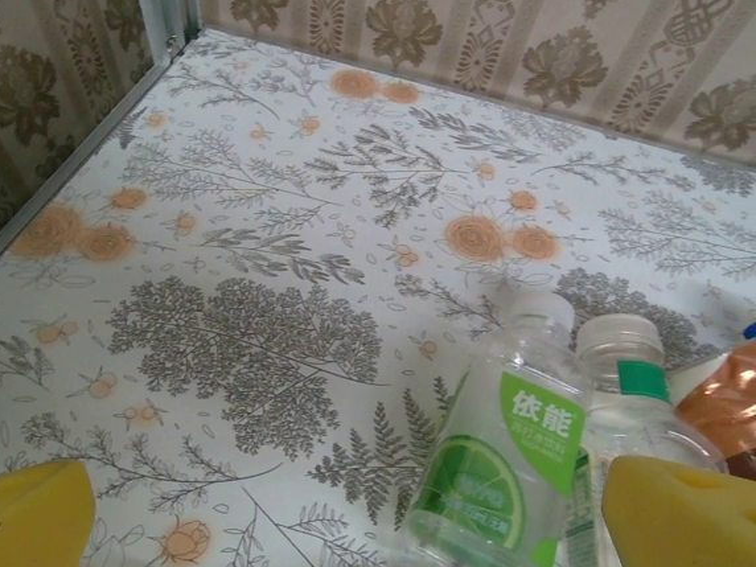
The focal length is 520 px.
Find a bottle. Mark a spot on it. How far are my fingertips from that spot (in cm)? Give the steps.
Where the fingertips would meet: at (347, 482), depth ~ 9.4 cm
Bottle: at (481, 530), depth ~ 19.6 cm
Forward = object depth - fingertip depth = 19.6 - 9.4 = 10.2 cm
Right of the fingertips ~ 5.3 cm
Down from the fingertips ~ 5.6 cm
Straight-line distance = sqrt(forward**2 + right**2 + down**2) = sqrt(10.2**2 + 5.3**2 + 5.6**2) = 12.8 cm
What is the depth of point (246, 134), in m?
0.390
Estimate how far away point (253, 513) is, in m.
0.245
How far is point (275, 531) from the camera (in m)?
0.241
